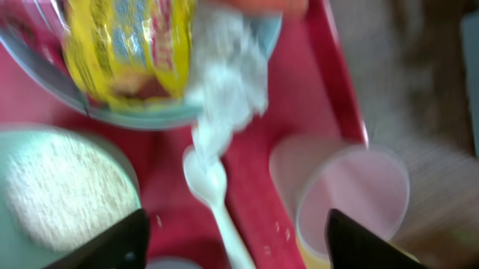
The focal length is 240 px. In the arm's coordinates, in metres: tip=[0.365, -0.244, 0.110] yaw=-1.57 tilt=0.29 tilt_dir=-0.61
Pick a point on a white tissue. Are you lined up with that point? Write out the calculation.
White tissue: at (228, 73)
Spot straight below the gripper: (221, 163)
Gap right in the picture ≈ 0.004 m
Gap up in the picture ≈ 0.058 m
Picture right, in the arm's axes = (cos(yaw), sin(yaw)) = (cos(-1.57), sin(-1.57)) = (0.001, -1.000)
Picture up, in the arm's axes = (-sin(yaw), cos(yaw)) = (1.000, 0.001)
Move = gap right × picture right + gap up × picture up = 0.004 × (0.001, -1.000) + 0.058 × (1.000, 0.001) = (0.058, -0.004) m
Goal = tip + move = (0.365, -0.244) + (0.058, -0.004) = (0.423, -0.248) m
Length of the move = √(0.058² + (-0.004)²) = 0.058 m
Lined up (within 0.02 m)? 0.058 ≥ 0.02, so no
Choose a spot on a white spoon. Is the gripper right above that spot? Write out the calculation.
White spoon: at (206, 181)
Spot straight below the gripper: (221, 163)
Gap right in the picture ≈ -0.008 m
Gap up in the picture ≈ -0.028 m
Picture right, in the arm's axes = (cos(yaw), sin(yaw)) = (cos(-1.57), sin(-1.57)) = (0.001, -1.000)
Picture up, in the arm's axes = (-sin(yaw), cos(yaw)) = (1.000, 0.001)
Move = gap right × picture right + gap up × picture up = -0.008 × (0.001, -1.000) + (-0.028) × (1.000, 0.001) = (-0.028, 0.008) m
Goal = tip + move = (0.365, -0.244) + (-0.028, 0.008) = (0.337, -0.236) m
Length of the move = √((-0.028)² + 0.008²) = 0.029 m
Lined up (within 0.02 m)? 0.029 ≥ 0.02, so no
